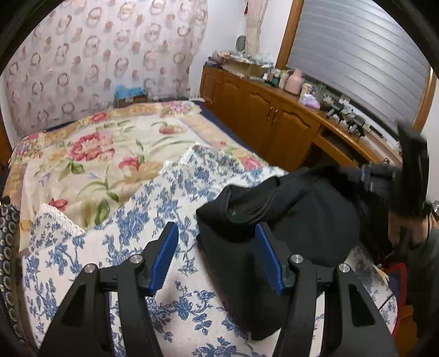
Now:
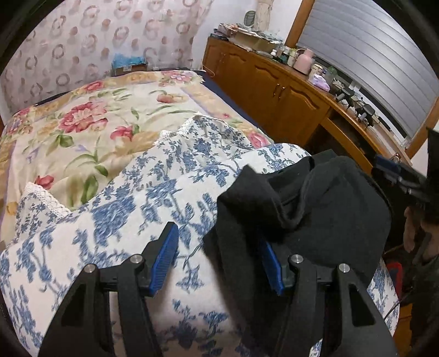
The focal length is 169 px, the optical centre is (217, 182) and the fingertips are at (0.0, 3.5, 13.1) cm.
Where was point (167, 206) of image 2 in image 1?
[172, 218]
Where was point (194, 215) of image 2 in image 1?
[191, 224]
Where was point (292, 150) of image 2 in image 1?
[271, 172]
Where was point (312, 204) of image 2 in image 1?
[281, 213]
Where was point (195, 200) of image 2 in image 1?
[191, 214]
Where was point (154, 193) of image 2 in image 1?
[163, 210]
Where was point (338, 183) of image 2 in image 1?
[306, 194]
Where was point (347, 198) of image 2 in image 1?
[313, 207]
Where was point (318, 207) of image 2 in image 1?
[288, 215]
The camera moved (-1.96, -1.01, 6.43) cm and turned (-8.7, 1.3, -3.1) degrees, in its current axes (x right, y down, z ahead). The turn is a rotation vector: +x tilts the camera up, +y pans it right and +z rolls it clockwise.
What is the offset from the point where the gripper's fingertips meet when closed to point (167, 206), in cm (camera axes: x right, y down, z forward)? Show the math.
Same point in image 1: (172, 218)
Lens distortion: too large to triangulate
Depth ~ 14.2 cm
Right of the camera ~ -4.4 cm
Down from the camera ~ 2.1 cm
Offset = (right, down, depth) - fingertips = (-4.4, 2.1, 14.2) - (0.0, 3.5, 13.1) = (-4.4, -1.4, 1.1) cm
Between the fingers? no
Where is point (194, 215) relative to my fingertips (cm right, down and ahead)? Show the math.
Same point in image 1: (191, 224)
Lens distortion: small
Without the rotation = (191, 224) rotated by (8.7, -1.3, 3.1) degrees = (186, 196)
Shift in y = 196 - 215 = -19 px
Pixels from centre = 196 - 182 = 14 px
Depth = (focal length * move down - pixels from centre * move ahead) / shift = (169 * (-1.01) - 14 * 6.43) / (-19) = (-170.69 - 90.02) / (-19) = -260.71 / (-19) = 13.7 cm
Right of the camera = (x - centre x) * depth / focal length = (194 - 217) * 13.7 / 169 = -1.9 cm
Down from the camera = (y - centre y) * depth / focal length = (215 - 182) * 13.7 / 169 = 2.7 cm
Offset = (right, down, depth) - fingertips = (-1.9, 2.7, 13.7) - (0.0, 3.5, 13.1) = (-1.9, -0.8, 0.6) cm
Between the fingers? maybe
